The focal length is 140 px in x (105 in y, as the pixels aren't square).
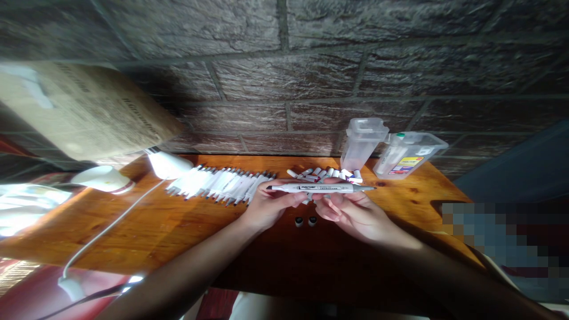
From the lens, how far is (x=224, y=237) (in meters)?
0.20

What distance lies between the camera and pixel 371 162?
17.72 inches

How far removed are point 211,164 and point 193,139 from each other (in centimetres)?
13.1

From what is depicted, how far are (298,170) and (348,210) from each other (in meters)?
0.25

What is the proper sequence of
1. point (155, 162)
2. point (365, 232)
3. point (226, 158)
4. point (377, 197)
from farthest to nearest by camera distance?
point (226, 158), point (155, 162), point (377, 197), point (365, 232)

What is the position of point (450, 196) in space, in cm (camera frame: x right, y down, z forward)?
(36.6, 10.5, 31.8)

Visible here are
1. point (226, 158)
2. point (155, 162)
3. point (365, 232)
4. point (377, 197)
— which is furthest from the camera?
point (226, 158)

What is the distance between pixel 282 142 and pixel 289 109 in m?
0.13

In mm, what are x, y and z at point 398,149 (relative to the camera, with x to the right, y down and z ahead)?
(245, -37, 313)

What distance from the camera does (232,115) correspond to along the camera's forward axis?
0.39 metres

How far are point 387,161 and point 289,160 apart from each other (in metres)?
0.26

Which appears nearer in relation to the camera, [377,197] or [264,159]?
[377,197]

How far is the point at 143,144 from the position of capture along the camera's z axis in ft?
0.89

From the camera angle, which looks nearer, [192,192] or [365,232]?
[365,232]

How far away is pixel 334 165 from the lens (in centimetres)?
42.7

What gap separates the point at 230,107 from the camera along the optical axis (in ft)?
1.21

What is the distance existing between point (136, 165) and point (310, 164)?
1.855ft

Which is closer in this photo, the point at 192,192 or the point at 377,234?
the point at 377,234

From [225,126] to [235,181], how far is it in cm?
21.8

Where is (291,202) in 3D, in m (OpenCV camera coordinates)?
(0.005, 0.067, 0.174)

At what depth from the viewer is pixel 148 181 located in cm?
41.2

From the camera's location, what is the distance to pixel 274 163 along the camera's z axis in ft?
1.48

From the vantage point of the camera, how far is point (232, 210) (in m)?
0.32
